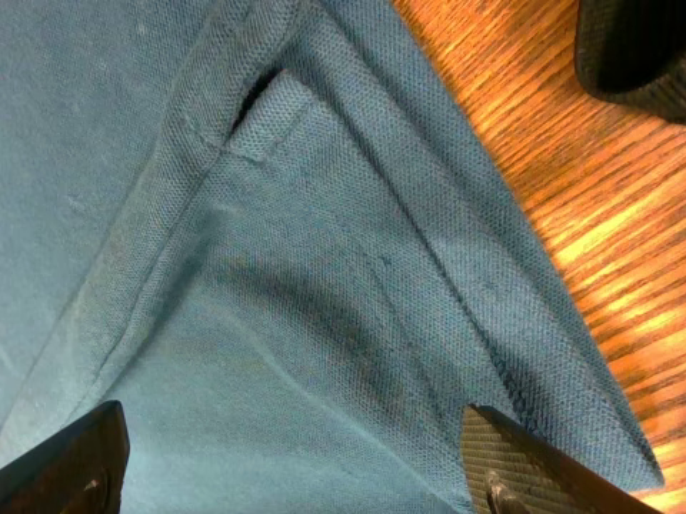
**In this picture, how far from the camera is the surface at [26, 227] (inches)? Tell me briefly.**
Close to 7.1 in.

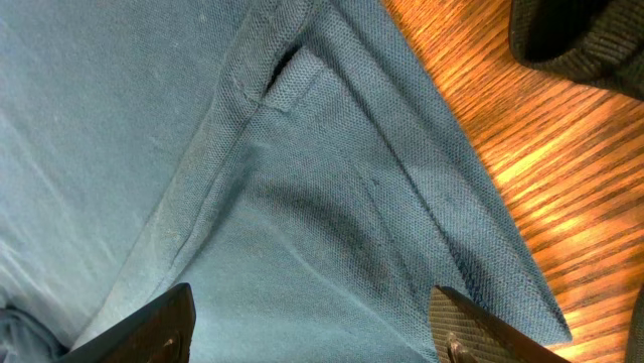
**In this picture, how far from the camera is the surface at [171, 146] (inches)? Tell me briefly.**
Close to 6.7 in.

